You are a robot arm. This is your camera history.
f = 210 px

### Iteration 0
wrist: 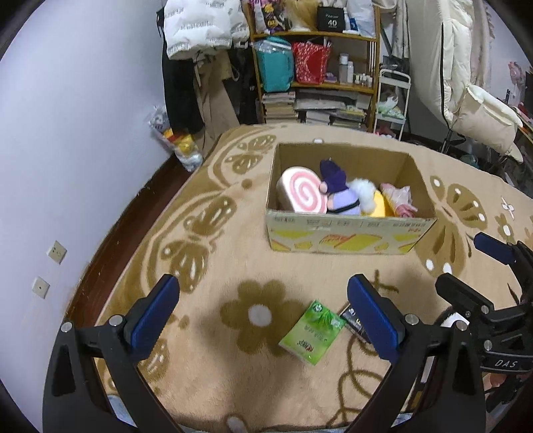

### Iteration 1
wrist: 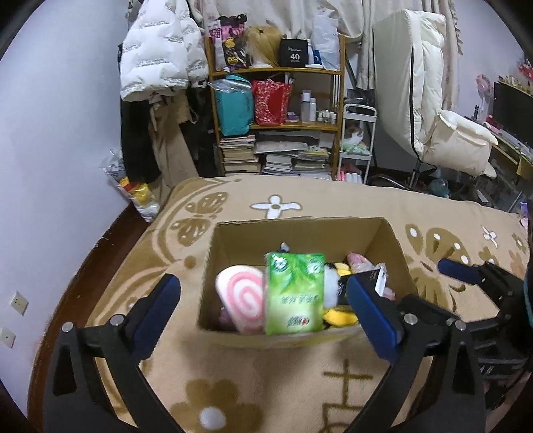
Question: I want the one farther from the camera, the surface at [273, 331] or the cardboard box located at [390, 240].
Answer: My answer is the cardboard box located at [390, 240].

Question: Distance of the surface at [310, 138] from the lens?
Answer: 112.7 cm.

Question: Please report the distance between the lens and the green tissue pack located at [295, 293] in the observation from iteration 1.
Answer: 16.7 cm.

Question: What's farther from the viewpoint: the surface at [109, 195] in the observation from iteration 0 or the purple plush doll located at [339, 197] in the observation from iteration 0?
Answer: The surface at [109, 195] in the observation from iteration 0, it's more distant.

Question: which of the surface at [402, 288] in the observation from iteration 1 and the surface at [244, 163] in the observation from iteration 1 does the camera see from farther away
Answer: My answer is the surface at [244, 163] in the observation from iteration 1.

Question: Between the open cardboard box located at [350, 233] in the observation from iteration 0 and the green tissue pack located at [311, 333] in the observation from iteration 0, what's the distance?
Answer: That's roughly 13.9 cm.

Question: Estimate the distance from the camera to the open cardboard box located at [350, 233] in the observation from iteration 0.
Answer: The open cardboard box located at [350, 233] in the observation from iteration 0 sits about 25.9 cm away.

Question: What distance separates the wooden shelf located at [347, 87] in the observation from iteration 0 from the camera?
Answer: Estimated at 92.3 cm.

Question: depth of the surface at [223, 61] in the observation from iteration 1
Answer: Maybe 80.2 cm.

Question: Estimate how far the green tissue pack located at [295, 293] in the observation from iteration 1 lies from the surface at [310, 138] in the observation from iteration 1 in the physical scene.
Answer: Roughly 112.4 cm.

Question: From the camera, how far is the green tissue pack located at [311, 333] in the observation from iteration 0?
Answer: I'd say 21.4 cm.

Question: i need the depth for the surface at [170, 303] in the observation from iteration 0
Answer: It's 9.1 cm away.

